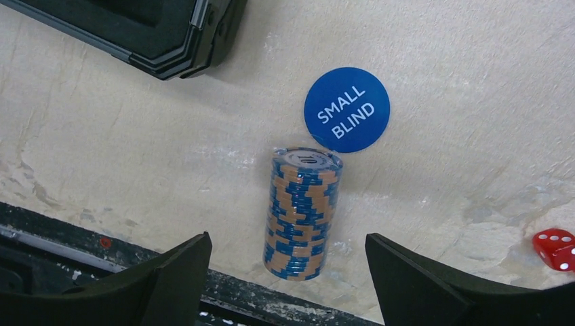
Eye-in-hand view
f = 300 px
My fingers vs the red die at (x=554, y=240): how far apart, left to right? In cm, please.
right: 15.7 cm
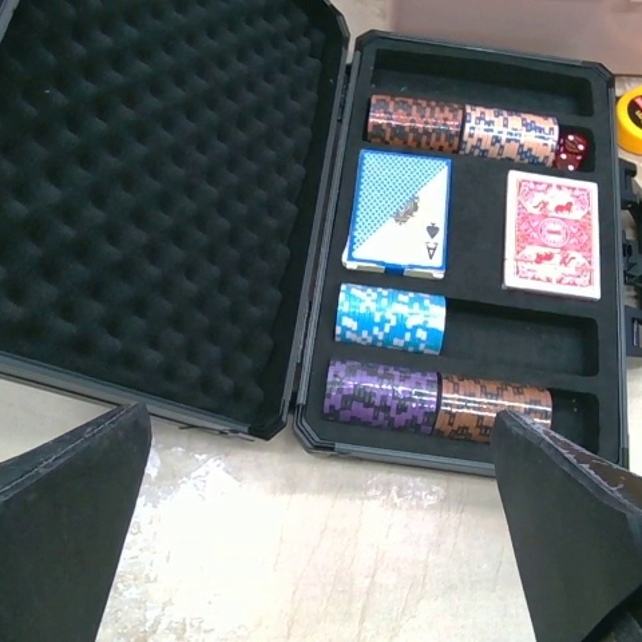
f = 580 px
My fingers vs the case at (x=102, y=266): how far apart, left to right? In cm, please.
left: 12.2 cm
